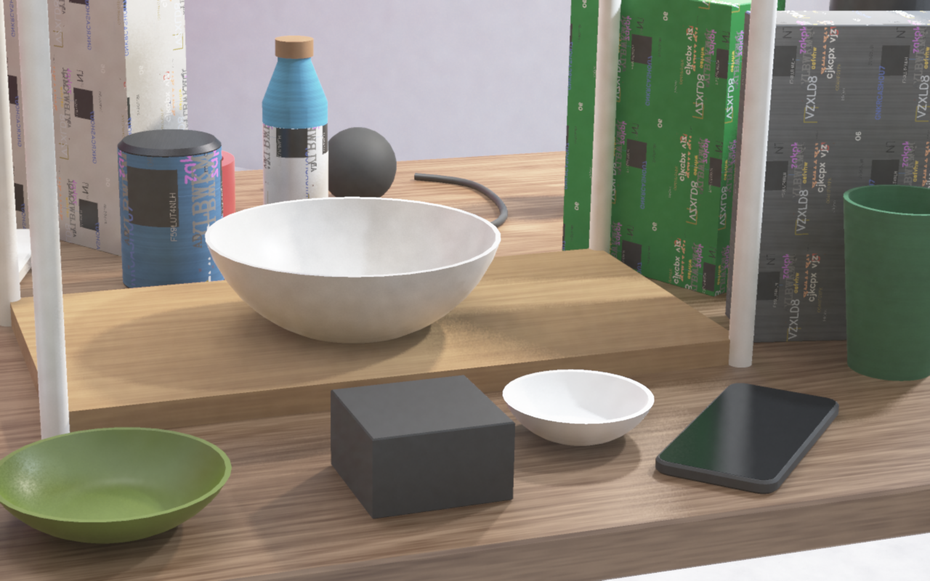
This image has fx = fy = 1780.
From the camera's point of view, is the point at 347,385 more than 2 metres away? No
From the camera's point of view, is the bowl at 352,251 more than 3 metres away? No
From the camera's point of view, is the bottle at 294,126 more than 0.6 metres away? Yes
